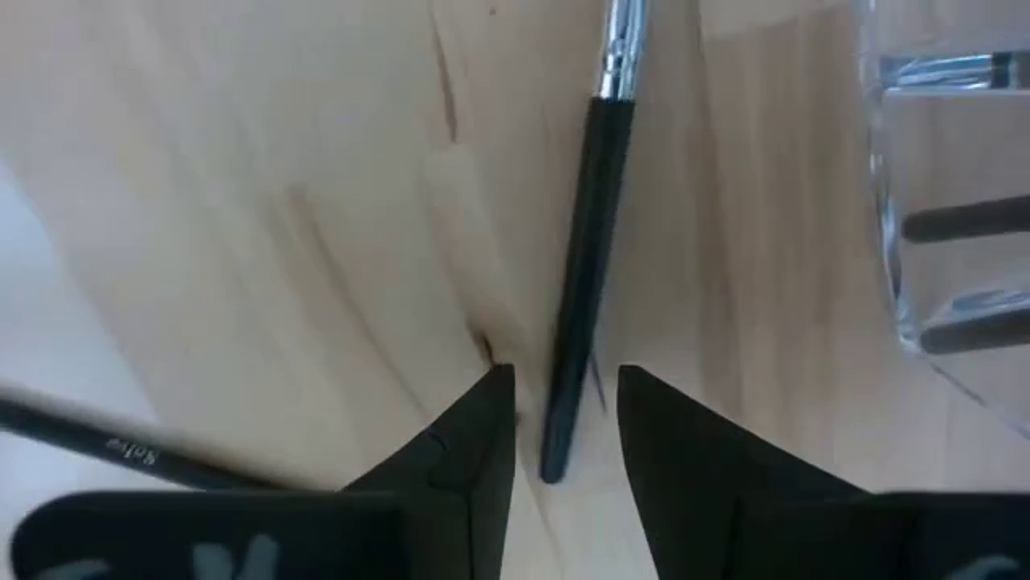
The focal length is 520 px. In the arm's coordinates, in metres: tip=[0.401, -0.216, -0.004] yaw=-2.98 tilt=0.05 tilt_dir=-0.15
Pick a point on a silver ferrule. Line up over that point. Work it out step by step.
Silver ferrule: pixel (617, 42)
Where the gripper would land: (566, 376)
Error right in the image ≈ 0.007 m
Error up in the image ≈ 0.065 m
Image right, in the arm's axes = (cos(yaw), sin(yaw)) = (cos(-2.98), sin(-2.98)) = (-0.987, -0.161)
Image up, in the arm's axes = (-sin(yaw), cos(yaw)) = (0.161, -0.987)
Move = error right · image right + error up · image up = 0.007 · (-0.987, -0.161) + 0.065 · (0.161, -0.987) = (0.004, -0.065) m
Goal = tip + move = (0.401, -0.216) + (0.004, -0.065) = (0.405, -0.281) m
Distance to move = √(0.004² + (-0.065)²) = 0.065 m
Already lined up (within 0.02 m)? 0.065 ≥ 0.02, so no
